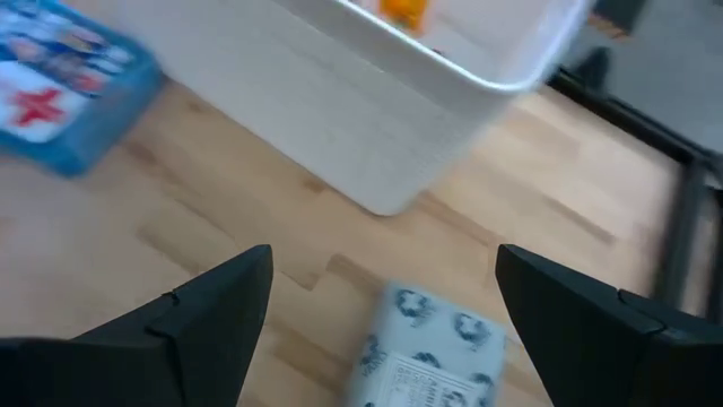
### what depth is the pale patterned packet @ x=429, y=351 at
In m, please. Use a full sentence.
The distance between the lens and the pale patterned packet @ x=429, y=351 is 0.267 meters.

### What's the camera depth reading for point x=298, y=247, in m? Use a full sentence.
The z-distance from the camera to point x=298, y=247 is 0.333 meters.

### Find which of point x=522, y=231 and point x=638, y=305 lies farther from the camera. Use a full sentence.
Comparing point x=638, y=305 and point x=522, y=231, the more distant object is point x=522, y=231.

### How far into the scene is point x=373, y=31, counting from the camera, in m? Use a full sentence.
Point x=373, y=31 sits 0.155 meters from the camera.

### Point x=531, y=153 is further than point x=377, y=170 by how much, in m? Use a full sentence.
Compared with point x=377, y=170, point x=531, y=153 is farther from the lens by 0.145 meters.

### What's the depth of point x=582, y=374 in this frame, in m? Use a full sentence.
Judging by eye, point x=582, y=374 is 0.073 meters from the camera.

